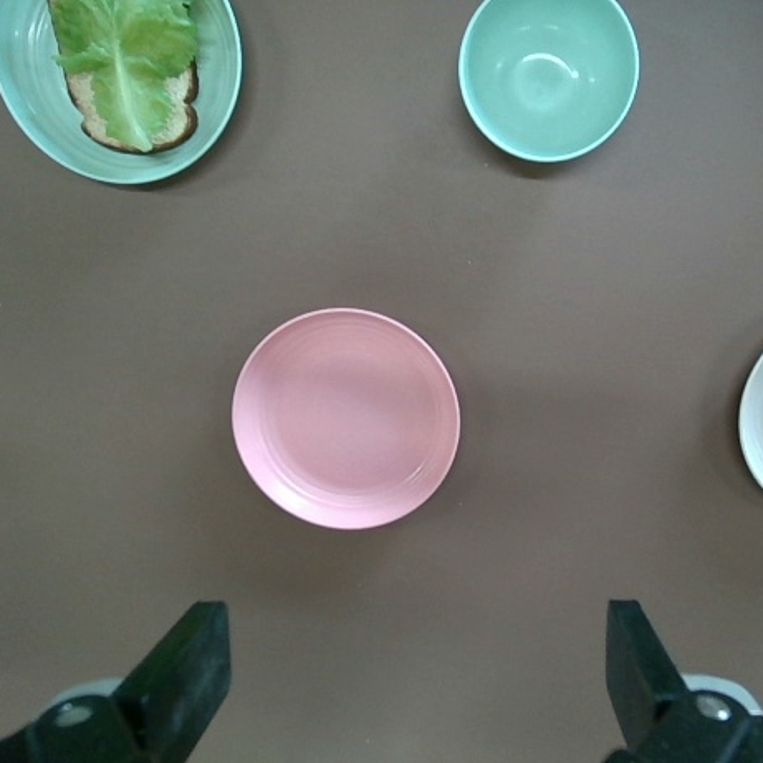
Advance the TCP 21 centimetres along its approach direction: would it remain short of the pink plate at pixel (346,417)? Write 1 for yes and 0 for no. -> 1
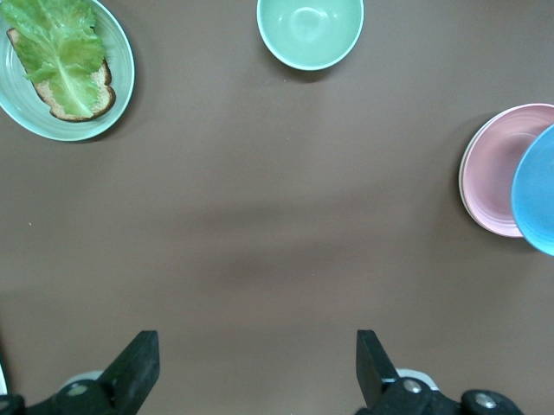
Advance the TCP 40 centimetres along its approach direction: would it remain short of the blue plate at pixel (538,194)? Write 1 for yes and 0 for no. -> 0
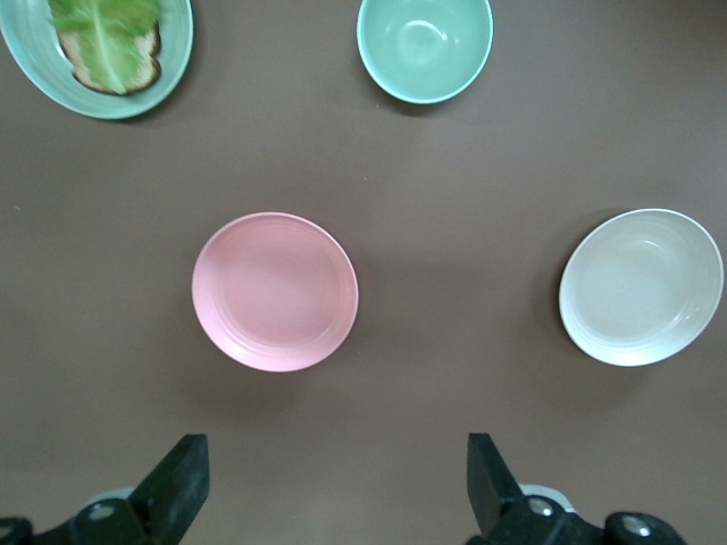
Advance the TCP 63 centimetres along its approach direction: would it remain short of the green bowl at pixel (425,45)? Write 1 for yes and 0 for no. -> 0
